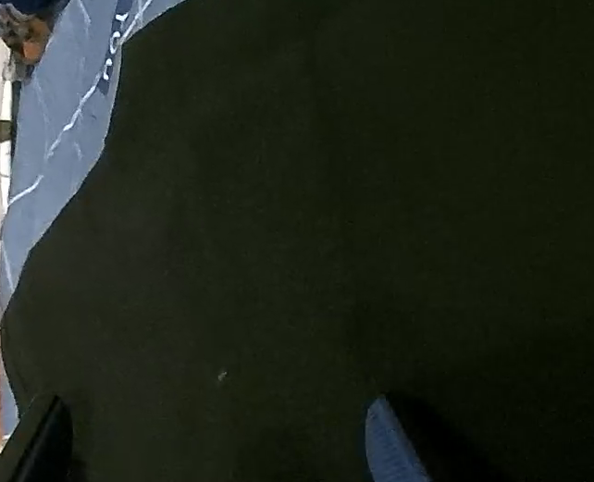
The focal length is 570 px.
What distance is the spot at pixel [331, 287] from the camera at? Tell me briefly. The depth is 14.6 cm.
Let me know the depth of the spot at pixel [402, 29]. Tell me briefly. Roughly 13.3 cm.
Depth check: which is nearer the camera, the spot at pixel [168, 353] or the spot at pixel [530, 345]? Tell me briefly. The spot at pixel [530, 345] is nearer the lens.
